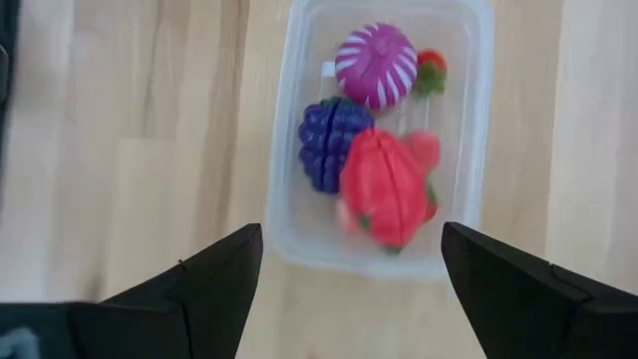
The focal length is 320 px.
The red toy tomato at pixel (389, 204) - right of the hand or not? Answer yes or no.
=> yes
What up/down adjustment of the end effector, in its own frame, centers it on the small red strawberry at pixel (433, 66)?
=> The gripper's vertical error to the small red strawberry at pixel (433, 66), expressed in its own frame, is 5.3 cm up.
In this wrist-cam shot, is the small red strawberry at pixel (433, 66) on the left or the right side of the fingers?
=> For the small red strawberry at pixel (433, 66), it's right.
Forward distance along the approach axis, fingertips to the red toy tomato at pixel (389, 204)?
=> 6.2 cm in the pointing direction.
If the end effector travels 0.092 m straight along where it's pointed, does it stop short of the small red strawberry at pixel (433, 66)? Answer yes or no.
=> yes
